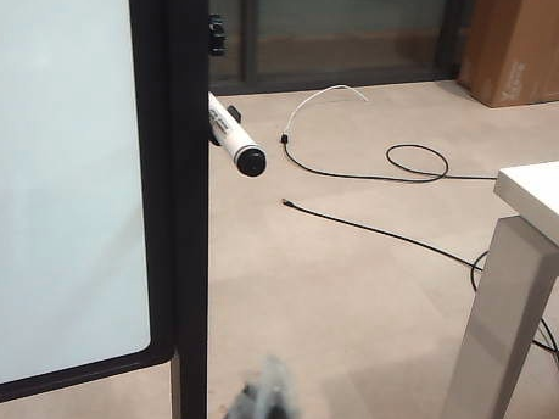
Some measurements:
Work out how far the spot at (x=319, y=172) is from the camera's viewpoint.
Around 196 cm

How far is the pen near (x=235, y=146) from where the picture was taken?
Around 27 cm

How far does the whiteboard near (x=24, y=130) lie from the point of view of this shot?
Around 29 cm

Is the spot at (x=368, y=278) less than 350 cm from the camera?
Yes

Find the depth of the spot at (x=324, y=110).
Around 245 cm

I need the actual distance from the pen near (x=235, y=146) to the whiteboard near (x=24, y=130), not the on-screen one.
Around 11 cm

